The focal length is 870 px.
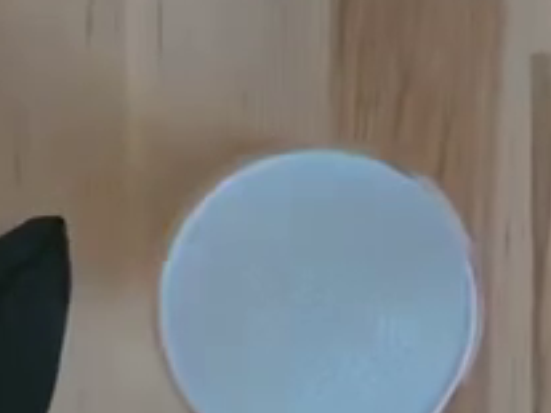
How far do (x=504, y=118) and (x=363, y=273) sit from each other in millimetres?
82

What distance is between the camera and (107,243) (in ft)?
0.605

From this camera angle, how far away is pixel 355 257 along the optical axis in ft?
0.387

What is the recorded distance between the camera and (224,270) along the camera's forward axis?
0.118m

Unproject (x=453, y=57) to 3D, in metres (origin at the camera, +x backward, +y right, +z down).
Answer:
(-0.184, 0.038, -0.032)

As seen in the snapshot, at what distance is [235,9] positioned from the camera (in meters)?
0.181

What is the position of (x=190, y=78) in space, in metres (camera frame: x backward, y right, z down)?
(-0.182, -0.018, -0.027)

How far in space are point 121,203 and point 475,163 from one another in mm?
76

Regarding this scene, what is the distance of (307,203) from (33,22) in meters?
0.092

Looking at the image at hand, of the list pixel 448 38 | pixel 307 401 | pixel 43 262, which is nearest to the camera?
pixel 43 262

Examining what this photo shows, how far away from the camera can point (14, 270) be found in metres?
0.090

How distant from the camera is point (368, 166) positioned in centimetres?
11.7

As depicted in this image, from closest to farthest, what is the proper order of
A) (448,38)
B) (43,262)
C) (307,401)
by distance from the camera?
1. (43,262)
2. (307,401)
3. (448,38)

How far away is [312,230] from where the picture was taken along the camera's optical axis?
0.118 metres

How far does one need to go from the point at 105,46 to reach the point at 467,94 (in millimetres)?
78

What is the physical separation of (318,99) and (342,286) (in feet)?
0.240

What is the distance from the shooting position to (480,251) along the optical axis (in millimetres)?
189

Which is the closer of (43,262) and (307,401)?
(43,262)

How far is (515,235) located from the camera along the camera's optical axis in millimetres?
189

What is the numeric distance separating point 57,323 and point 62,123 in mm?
87

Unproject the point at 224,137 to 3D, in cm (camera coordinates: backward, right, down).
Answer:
(-18.3, -1.1, -1.5)

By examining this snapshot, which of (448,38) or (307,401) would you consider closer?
(307,401)
